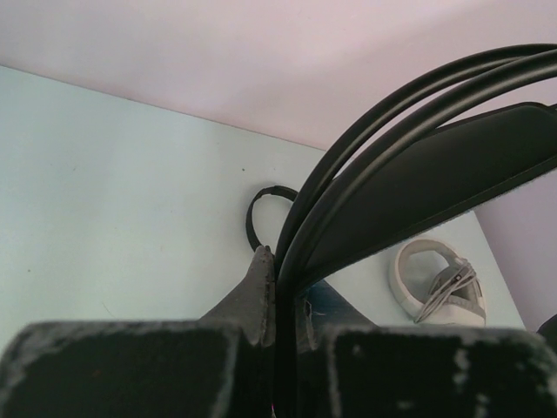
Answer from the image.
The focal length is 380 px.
Between the point at (386, 391) and the point at (204, 262), which is further from where the shot was taken?
The point at (204, 262) lies farther out.
is the point at (524, 196) behind the point at (361, 300) depth-wise
yes
What's farther from the viewpoint: the point at (150, 131) or the point at (549, 280)?
The point at (549, 280) is the more distant one.
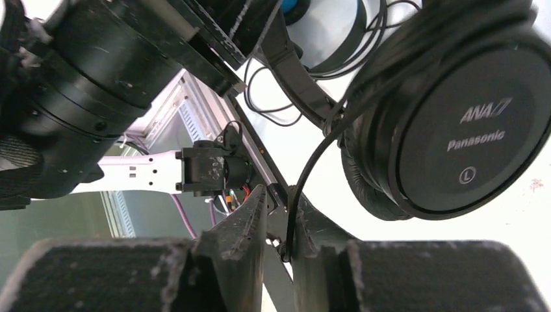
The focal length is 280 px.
Between the point at (483, 97) and the point at (91, 32), which is further from where the shot was taken?
The point at (91, 32) lies farther out.
is the point at (60, 174) behind the point at (144, 19) depth-wise
yes
What's farther from the viewpoint: the point at (102, 198) or the point at (186, 101)?
The point at (102, 198) is the more distant one.
